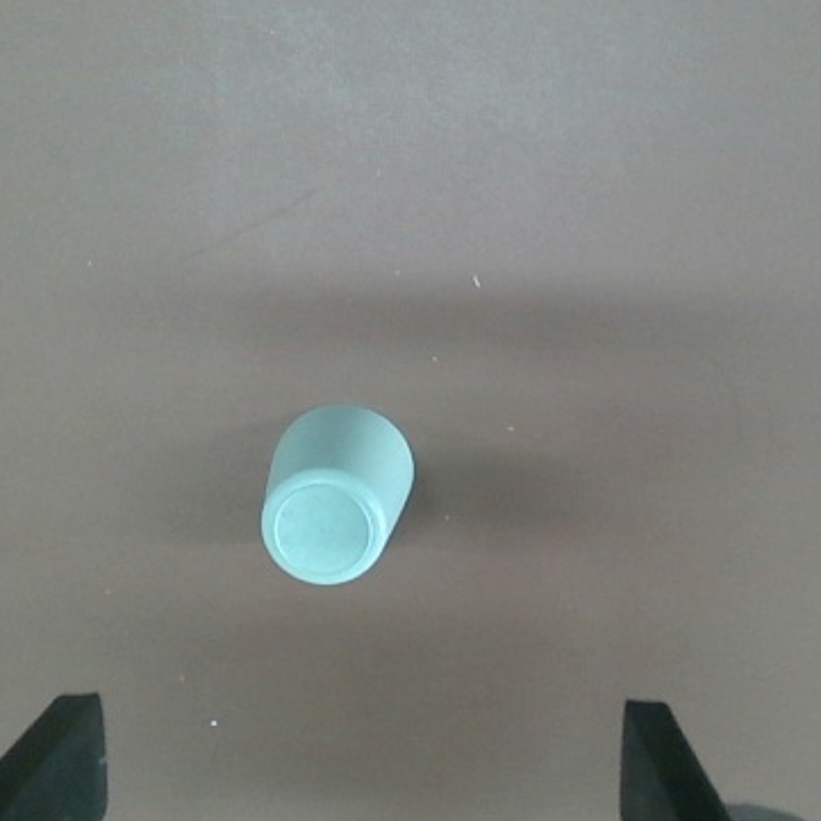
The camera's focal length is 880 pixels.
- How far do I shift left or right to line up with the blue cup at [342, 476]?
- For the fingers to line up with the blue cup at [342, 476], the hand should shift 3 centimeters left.
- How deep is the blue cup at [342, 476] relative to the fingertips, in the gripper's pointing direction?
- The blue cup at [342, 476] lies ahead of the gripper tips, along the gripper axis, by 23 centimeters.
